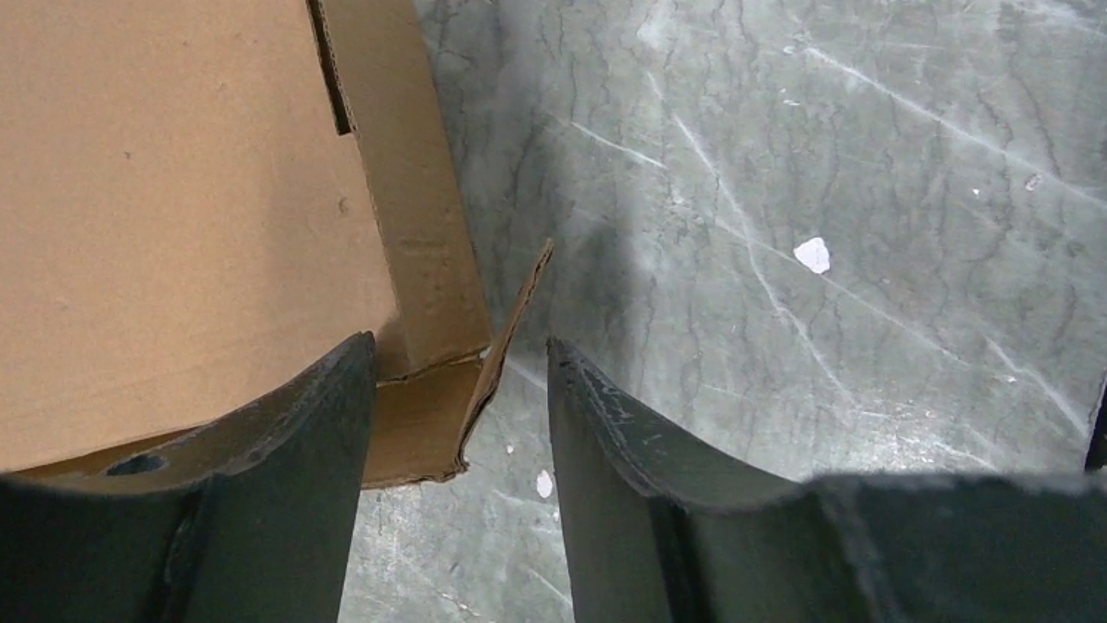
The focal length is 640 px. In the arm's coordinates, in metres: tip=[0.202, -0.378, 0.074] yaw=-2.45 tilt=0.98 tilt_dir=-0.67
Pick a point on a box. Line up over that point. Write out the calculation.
Box: pixel (164, 208)
Where the gripper would land: (524, 337)
Gap right in the picture: about -0.085 m
Gap up in the picture: about 0.035 m
Picture right, in the arm's axes = (cos(yaw), sin(yaw)) = (cos(-2.45), sin(-2.45)) = (-0.770, -0.638)
Picture up, in the arm's axes = (-sin(yaw), cos(yaw)) = (0.638, -0.770)
Move = gap right * picture right + gap up * picture up = -0.085 * (-0.770, -0.638) + 0.035 * (0.638, -0.770) = (0.088, 0.027) m
Goal = tip + move = (0.202, -0.378) + (0.088, 0.027) = (0.290, -0.351) m
Distance to move = sqrt(0.088^2 + 0.027^2) = 0.092 m
Lined up before the move (within 0.02 m)? 0.092 >= 0.02, so no
